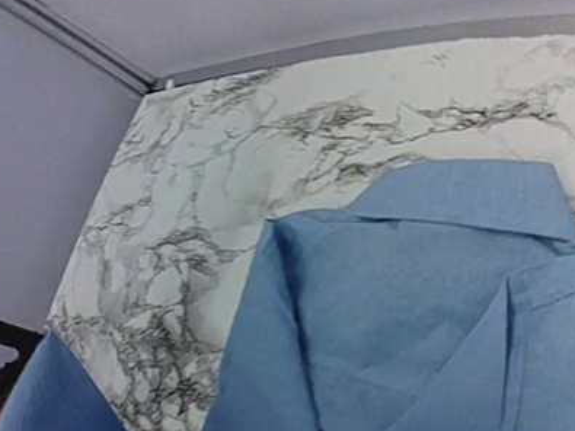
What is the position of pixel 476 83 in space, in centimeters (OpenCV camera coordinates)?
(12.8, -9.1, 31.9)

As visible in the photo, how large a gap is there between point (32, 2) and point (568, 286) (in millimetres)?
711

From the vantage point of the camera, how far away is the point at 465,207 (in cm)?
27.8

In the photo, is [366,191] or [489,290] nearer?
[489,290]

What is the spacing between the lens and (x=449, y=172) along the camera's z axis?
296mm

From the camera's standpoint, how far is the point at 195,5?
493 millimetres

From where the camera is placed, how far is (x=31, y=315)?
0.642 metres

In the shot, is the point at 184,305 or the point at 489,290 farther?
the point at 184,305

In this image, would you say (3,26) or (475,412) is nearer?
(475,412)

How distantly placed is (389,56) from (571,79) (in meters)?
0.157

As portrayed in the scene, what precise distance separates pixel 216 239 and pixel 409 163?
0.188 metres

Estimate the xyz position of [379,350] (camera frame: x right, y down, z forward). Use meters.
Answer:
(0.052, 0.076, 0.275)

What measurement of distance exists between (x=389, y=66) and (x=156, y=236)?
28.7 cm

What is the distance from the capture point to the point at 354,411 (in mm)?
268

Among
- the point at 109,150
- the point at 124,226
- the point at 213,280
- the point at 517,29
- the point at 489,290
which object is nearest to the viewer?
the point at 489,290

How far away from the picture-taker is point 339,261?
325 millimetres

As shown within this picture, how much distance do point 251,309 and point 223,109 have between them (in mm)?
256

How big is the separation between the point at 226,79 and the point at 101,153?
0.271m

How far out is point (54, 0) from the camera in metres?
0.591

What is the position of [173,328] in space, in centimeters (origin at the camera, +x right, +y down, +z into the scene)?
(-10.0, 9.8, 42.6)

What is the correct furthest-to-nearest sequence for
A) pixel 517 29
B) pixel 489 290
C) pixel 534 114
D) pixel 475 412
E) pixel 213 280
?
pixel 213 280 → pixel 517 29 → pixel 534 114 → pixel 489 290 → pixel 475 412

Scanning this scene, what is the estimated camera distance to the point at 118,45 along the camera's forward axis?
66.8 cm

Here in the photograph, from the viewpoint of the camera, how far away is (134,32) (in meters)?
0.609
